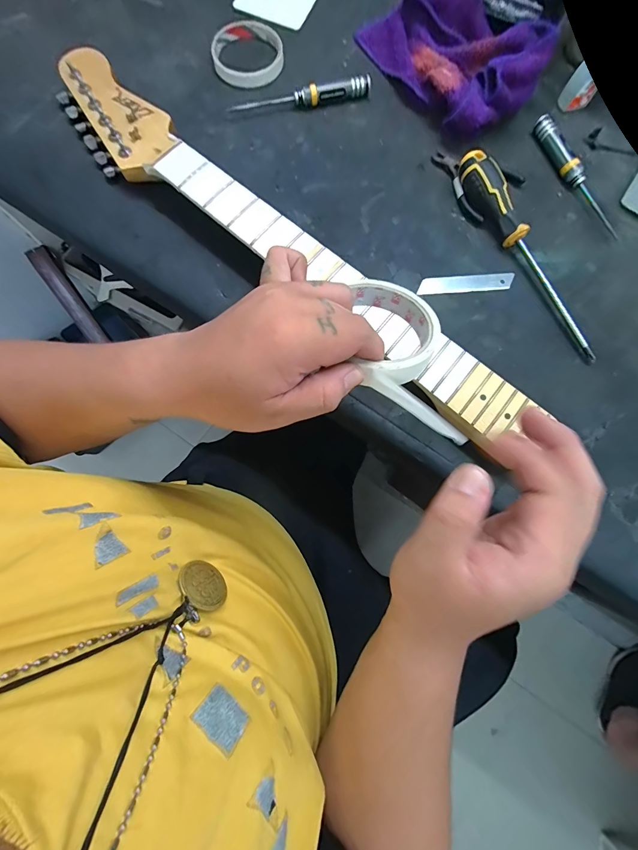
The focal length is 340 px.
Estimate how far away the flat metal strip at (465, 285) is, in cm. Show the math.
Edge pixels: (418, 287), (512, 281)
Physical size parallel to the image plane: about 10.1 cm
Size in pixels = sqrt((512 - 418)^2 + (287 - 281)^2) = 94 px
Distance from the camera = focal length * physical size / size in pixels = 340 * 10.1 / 94 = 36.5 cm
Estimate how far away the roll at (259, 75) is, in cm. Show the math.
Edge pixels: (210, 54), (284, 54)
Physical size parallel to the image plane: about 8.8 cm
Size in pixels = 284 - 210 = 74 px
Distance from the camera = focal length * physical size / size in pixels = 340 * 8.8 / 74 = 40.4 cm
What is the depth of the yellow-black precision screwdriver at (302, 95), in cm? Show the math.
Edge pixels: (228, 110), (371, 85)
Physical size parallel to the image plane: about 17.0 cm
Size in pixels = sqrt((371 - 228)^2 + (110 - 85)^2) = 145 px
Distance from the camera = focal length * physical size / size in pixels = 340 * 17.0 / 145 = 39.9 cm
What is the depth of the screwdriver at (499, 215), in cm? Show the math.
Edge pixels: (481, 149), (587, 361)
Physical size parallel to the image plane: about 24.7 cm
Size in pixels = sqrt((587 - 481)^2 + (361 - 149)^2) = 237 px
Distance from the camera = focal length * physical size / size in pixels = 340 * 24.7 / 237 = 35.4 cm
